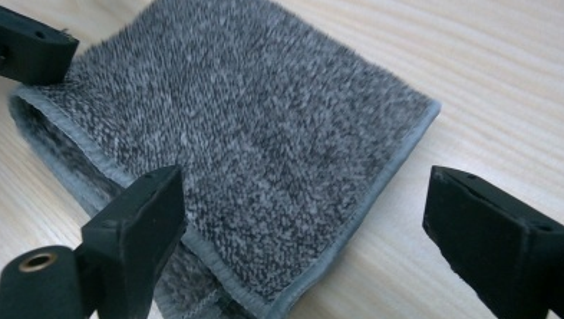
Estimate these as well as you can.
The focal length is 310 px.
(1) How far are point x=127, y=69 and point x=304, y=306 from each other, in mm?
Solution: Approx. 130 mm.
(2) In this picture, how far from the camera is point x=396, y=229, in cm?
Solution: Approx. 13.5 cm.
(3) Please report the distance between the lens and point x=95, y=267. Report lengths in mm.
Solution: Approx. 60 mm.
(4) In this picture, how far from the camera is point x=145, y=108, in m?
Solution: Approx. 0.136 m.
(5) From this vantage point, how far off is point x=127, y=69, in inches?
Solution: Approx. 5.6 in.
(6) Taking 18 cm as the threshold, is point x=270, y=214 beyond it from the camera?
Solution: Nope.
